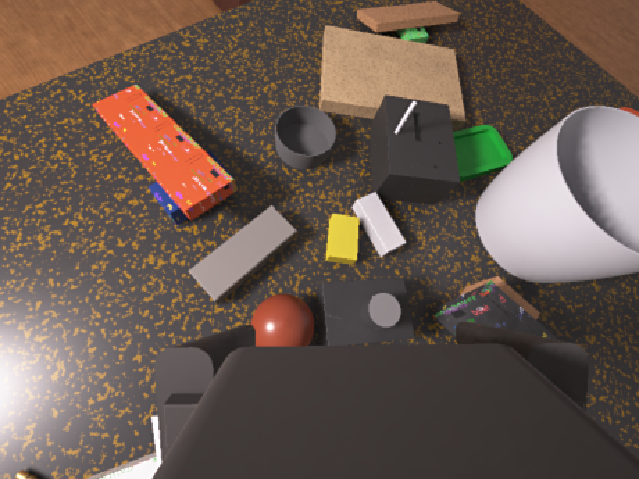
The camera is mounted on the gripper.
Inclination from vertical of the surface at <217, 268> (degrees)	90°
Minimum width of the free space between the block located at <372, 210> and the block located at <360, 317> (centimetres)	3.6 cm
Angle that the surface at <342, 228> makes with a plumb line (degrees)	90°
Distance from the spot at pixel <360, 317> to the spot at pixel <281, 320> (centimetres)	8.9 cm
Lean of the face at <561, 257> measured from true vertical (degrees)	2°
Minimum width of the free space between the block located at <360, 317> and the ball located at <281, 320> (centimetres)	1.2 cm
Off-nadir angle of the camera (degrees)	21°
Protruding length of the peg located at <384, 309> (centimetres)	3.3 cm
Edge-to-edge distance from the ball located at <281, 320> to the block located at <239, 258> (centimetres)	3.6 cm
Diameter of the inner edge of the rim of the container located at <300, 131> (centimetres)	8.0 cm
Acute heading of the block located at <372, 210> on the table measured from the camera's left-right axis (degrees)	62°
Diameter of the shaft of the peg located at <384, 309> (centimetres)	3.4 cm
